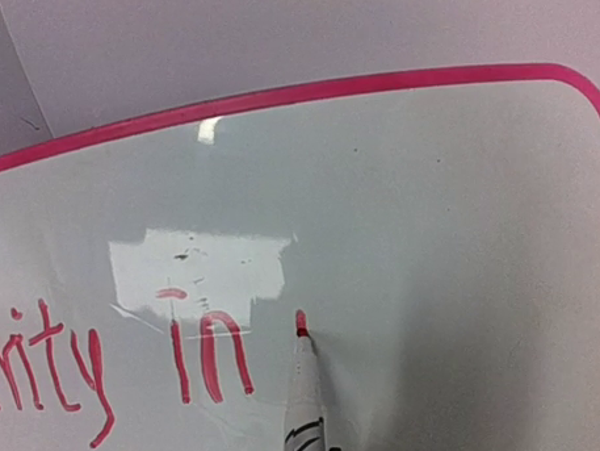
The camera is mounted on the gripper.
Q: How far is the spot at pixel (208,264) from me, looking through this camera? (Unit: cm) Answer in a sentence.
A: Measured from the camera, the spot at pixel (208,264) is 13.7 cm away.
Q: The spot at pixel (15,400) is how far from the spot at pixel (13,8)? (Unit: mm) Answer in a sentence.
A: From the spot at pixel (13,8) to the spot at pixel (15,400) it is 801 mm.
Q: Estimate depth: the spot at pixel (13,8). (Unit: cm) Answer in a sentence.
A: The spot at pixel (13,8) is at a depth of 65.1 cm.
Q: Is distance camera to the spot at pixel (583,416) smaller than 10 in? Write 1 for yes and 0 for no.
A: 1
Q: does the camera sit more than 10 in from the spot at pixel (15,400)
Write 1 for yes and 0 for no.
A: 0
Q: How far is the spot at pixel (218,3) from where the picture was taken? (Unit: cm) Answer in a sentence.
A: The spot at pixel (218,3) sits 53.5 cm from the camera.
